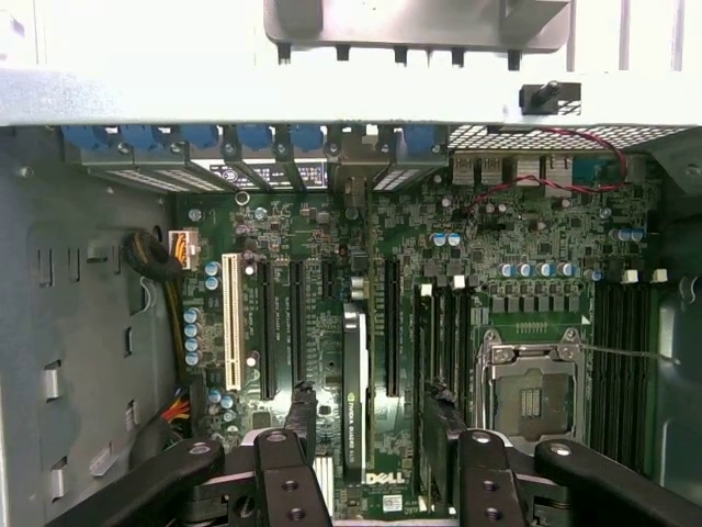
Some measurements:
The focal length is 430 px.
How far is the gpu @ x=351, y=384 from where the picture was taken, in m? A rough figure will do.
0.22 m
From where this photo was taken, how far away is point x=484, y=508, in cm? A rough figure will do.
8 cm
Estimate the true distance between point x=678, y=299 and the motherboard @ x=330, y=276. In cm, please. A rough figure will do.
23 cm
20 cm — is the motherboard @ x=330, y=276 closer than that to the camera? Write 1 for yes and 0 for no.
0
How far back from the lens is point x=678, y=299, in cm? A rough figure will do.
28 cm
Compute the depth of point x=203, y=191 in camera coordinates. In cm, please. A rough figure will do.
27 cm
